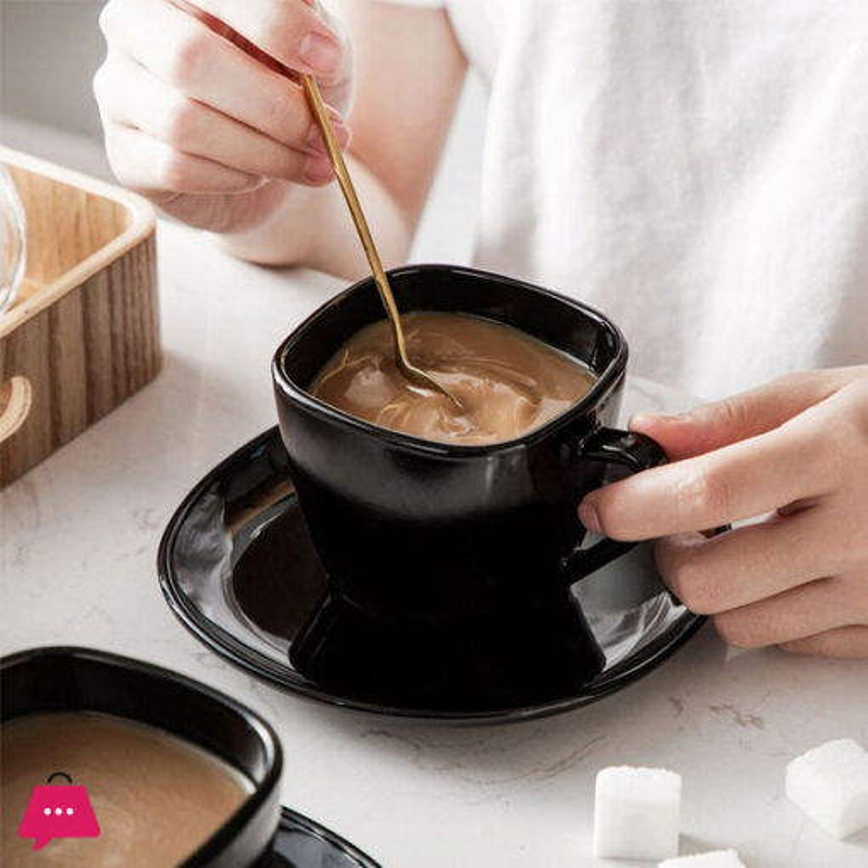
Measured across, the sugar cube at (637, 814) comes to 2.0 centimetres.
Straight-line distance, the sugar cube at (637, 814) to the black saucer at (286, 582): 12.0 centimetres.
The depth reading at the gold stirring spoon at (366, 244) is 56.4 centimetres.
